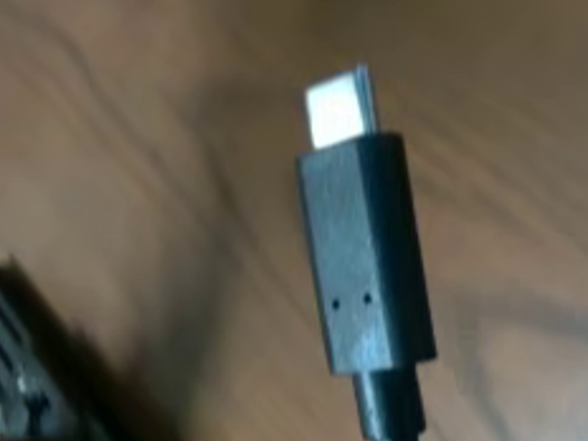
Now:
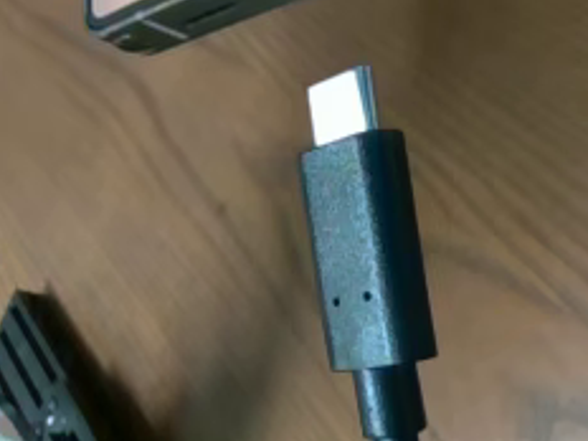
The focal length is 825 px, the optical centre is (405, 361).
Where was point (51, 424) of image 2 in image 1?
[22, 386]
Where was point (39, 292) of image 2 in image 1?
[3, 265]
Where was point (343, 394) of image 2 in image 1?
[285, 320]
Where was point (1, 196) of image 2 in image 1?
out of view
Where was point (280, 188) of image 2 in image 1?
[206, 125]
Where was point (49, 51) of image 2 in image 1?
out of view
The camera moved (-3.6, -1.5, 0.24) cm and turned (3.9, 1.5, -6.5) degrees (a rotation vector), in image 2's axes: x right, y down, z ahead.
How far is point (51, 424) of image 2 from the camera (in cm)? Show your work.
In image 1: (22, 386)
Lens distortion: small
Without the rotation = (22, 386) rotated by (-3.9, -1.5, 6.5) degrees = (-9, 397)
Disparity in x = -9 − 51 = -60 px
Pixels from centre = -9 − 405 = -414 px
Depth = (focal length × move right − pixels from centre × move ahead) ÷ disparity = (825 × (-3.6) − (-414) × 0.24) ÷ (-60) = (-2970 − (-99.36)) ÷ (-60) = -2870.64 ÷ (-60) = 47.8 cm
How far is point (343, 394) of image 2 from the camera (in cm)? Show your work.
In image 1: (285, 320)
Lens distortion: small
Without the rotation = (285, 320) rotated by (-3.9, -1.5, 6.5) degrees = (265, 361)
Disparity in x = 265 − 343 = -78 px
Pixels from centre = 265 − 405 = -140 px
Depth = (focal length × move right − pixels from centre × move ahead) ÷ disparity = (825 × (-3.6) − (-140) × 0.24) ÷ (-78) = (-2970 − (-33.6)) ÷ (-78) = -2936.4 ÷ (-78) = 37.6 cm
